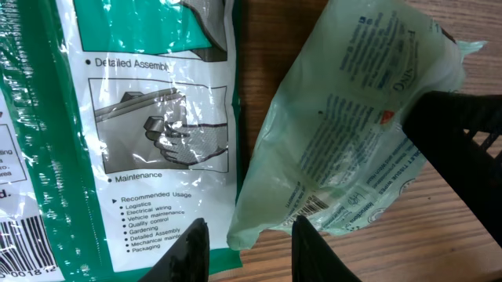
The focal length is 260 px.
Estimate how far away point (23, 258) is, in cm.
10.3
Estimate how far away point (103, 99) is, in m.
0.088
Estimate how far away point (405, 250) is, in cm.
22.3
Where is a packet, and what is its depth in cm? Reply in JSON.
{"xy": [337, 161], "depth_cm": 9.7}
